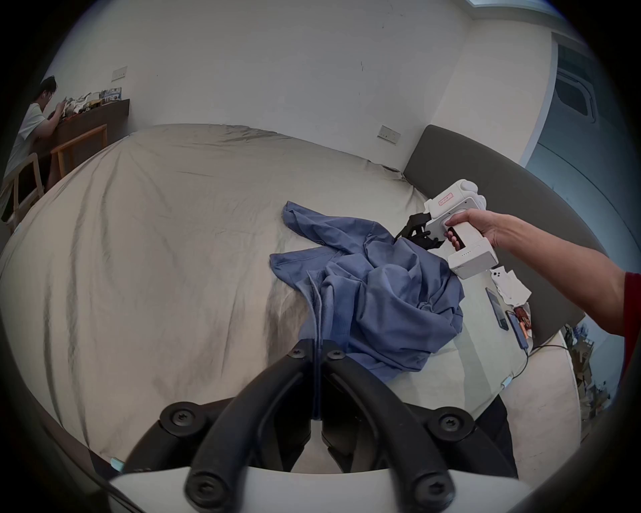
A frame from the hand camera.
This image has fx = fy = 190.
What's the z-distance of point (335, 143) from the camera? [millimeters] 1191 millimeters
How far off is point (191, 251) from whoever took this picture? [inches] 9.9 inches
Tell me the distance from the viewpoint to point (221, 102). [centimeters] 84.0 centimeters
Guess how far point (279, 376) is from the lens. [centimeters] 6.8 centimeters
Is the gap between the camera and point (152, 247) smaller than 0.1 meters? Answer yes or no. No
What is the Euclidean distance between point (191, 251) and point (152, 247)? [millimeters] 74 millimeters
